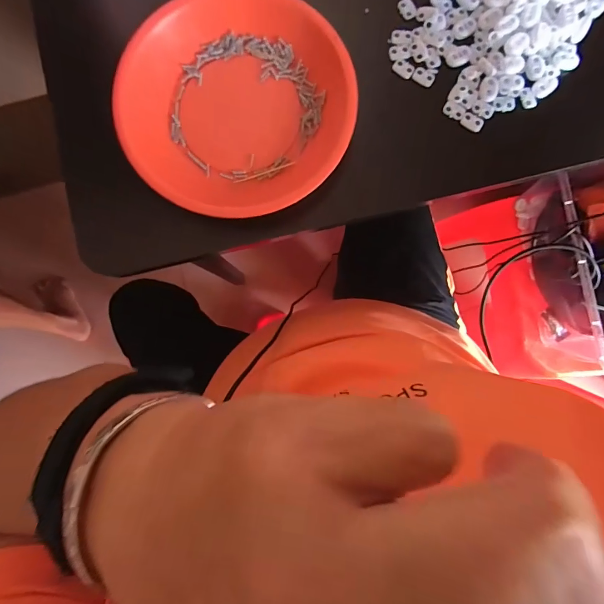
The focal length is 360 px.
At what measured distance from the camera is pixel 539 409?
0.193 metres

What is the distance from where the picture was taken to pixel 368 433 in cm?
7.1

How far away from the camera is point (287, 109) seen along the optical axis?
1.024 ft

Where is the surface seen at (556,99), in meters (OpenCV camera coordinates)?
(0.299, -0.238, 0.408)

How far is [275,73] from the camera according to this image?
0.310m

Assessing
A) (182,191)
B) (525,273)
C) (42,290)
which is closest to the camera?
(182,191)

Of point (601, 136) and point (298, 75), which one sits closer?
point (298, 75)

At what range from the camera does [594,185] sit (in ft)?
1.871

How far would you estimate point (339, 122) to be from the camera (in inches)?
11.51

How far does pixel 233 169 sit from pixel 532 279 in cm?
52.3

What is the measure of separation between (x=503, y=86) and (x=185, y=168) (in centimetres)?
29.1

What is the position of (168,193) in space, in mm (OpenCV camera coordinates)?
(-108, -89, 286)

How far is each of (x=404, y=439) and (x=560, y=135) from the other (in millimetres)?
513

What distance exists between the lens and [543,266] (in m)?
0.571

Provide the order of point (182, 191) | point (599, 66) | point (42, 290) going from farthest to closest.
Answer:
point (42, 290), point (599, 66), point (182, 191)

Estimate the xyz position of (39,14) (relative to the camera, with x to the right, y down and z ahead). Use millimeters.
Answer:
(-238, -261, 312)

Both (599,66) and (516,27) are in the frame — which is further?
(599,66)

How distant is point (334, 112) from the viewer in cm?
29.7

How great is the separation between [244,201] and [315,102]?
0.111 m

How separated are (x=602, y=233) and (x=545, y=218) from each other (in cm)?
10.2

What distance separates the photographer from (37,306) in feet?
3.288

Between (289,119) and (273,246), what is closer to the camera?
(289,119)

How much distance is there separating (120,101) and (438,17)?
0.946 ft
